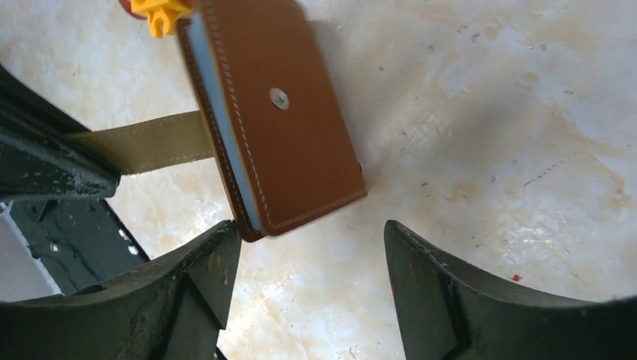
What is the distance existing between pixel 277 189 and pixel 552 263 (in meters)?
0.132

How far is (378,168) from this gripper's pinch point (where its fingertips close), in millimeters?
54

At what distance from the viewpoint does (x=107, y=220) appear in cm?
28.0

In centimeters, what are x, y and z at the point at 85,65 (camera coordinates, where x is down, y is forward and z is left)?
(-9.7, 26.6, 19.4)

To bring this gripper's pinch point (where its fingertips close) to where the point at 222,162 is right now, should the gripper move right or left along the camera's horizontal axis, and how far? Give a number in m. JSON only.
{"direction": "left", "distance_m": 0.034}

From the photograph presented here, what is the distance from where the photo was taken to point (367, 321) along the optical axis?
193mm

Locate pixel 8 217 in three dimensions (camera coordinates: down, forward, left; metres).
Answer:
(0.038, 0.339, 0.328)

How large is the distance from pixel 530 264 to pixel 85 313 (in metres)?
0.173

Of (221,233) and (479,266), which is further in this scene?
(479,266)

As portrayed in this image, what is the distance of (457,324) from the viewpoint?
7.2 centimetres

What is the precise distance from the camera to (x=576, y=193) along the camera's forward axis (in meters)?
0.142

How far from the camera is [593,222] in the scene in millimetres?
141

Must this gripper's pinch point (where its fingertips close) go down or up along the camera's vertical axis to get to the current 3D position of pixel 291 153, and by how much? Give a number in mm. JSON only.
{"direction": "up", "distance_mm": 32}

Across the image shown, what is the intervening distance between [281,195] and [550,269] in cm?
13.0

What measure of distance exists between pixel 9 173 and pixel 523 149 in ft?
0.649

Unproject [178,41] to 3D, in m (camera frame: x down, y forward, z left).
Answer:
(-0.056, 0.128, 0.056)

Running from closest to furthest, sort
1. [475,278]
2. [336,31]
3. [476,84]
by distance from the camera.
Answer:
[475,278]
[476,84]
[336,31]

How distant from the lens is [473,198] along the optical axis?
160 millimetres

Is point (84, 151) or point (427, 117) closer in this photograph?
point (84, 151)

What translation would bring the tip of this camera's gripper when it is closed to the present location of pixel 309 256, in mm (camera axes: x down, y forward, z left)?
(26, 54, 2)

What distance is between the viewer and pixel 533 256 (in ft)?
0.500

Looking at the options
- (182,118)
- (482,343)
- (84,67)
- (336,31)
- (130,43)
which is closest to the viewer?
(482,343)

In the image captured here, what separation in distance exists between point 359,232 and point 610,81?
0.432 ft

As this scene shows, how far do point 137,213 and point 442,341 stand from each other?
0.257 m

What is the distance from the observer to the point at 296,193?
5.13 inches

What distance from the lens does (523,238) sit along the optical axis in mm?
153

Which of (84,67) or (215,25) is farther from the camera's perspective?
(84,67)
